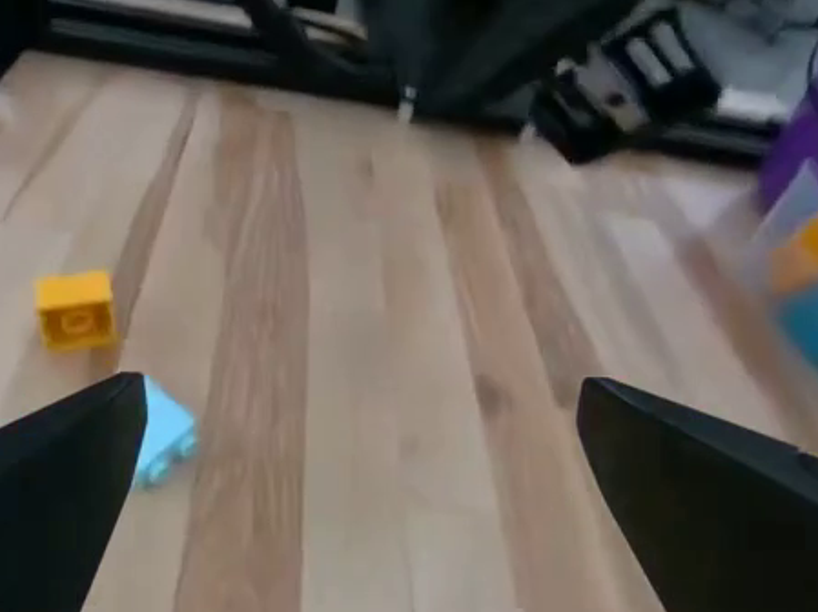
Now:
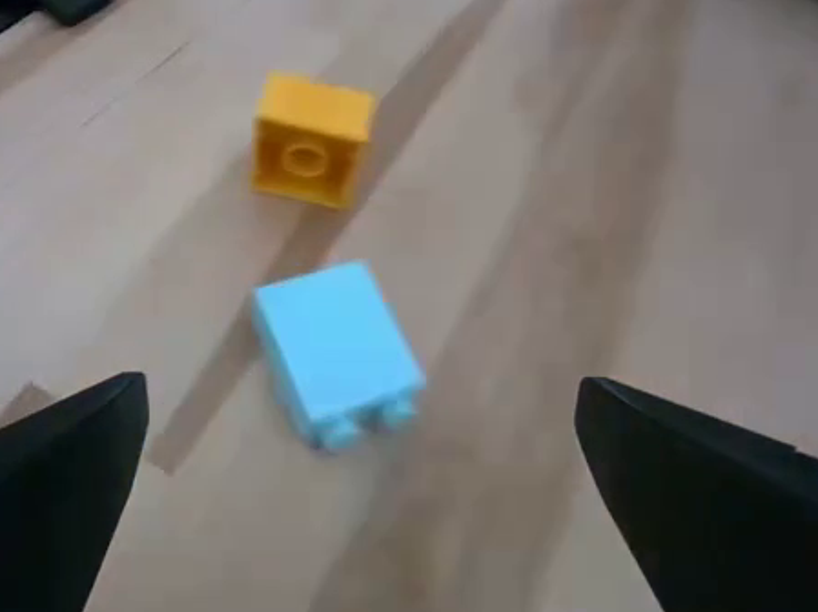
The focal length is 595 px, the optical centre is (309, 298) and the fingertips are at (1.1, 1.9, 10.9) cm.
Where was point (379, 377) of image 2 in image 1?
[171, 428]
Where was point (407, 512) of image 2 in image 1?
[215, 503]
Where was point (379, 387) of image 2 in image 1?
[173, 433]
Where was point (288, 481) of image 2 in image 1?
[137, 513]
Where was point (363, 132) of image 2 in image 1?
[108, 293]
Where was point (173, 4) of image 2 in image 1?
out of view
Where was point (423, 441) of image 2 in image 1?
[208, 456]
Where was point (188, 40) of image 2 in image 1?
out of view
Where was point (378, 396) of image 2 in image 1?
[174, 438]
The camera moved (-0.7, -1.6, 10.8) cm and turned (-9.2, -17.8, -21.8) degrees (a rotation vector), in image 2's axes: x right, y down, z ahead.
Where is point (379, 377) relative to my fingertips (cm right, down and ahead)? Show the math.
Match in image 1: (171, 428)
Lens distortion: small
With the camera's turn undone = (171, 428) rotated by (9.2, 17.8, 21.8) degrees = (336, 306)
Shift in y = 306 - 377 = -71 px
Pixels from centre = 306 - 298 = 8 px
Depth = (focal length × move down - pixels from centre × move ahead) / shift = (595 × (-1.6) - 8 × 10.8) / (-71) = (-952 - 86.4) / (-71) = -1038.4 / (-71) = 14.6 cm
Right of the camera = (x - centre x) × depth / focal length = (379 - 309) × 14.6 / 595 = 1.7 cm
Down from the camera = (y - centre y) × depth / focal length = (377 - 298) × 14.6 / 595 = 1.9 cm
Offset = (right, down, depth) - fingertips = (1.7, 1.9, 14.6) - (1.1, 1.9, 10.9) = (0.6, 0.0, 3.7) cm
If I closed now, would that point be between the fingertips? no
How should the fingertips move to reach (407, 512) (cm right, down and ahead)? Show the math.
Match in image 1: (215, 503)
Lens distortion: small
With the camera's turn undone = (215, 503) rotated by (9.2, 17.8, 21.8) degrees = (349, 388)
Shift in y = 388 - 512 = -124 px
Pixels from centre = 388 - 298 = 90 px
Depth = (focal length × move down - pixels from centre × move ahead) / shift = (595 × (-1.6) - 90 × 10.8) / (-124) = (-952 - 972) / (-124) = -1924 / (-124) = 15.5 cm
Right of the camera = (x - centre x) × depth / focal length = (407 - 309) × 15.5 / 595 = 2.6 cm
Down from the camera = (y - centre y) × depth / focal length = (512 - 298) × 15.5 / 595 = 5.6 cm
Offset = (right, down, depth) - fingertips = (2.6, 5.6, 15.5) - (1.1, 1.9, 10.9) = (1.5, 3.7, 4.6) cm
If I closed now, would that point be between the fingertips? no
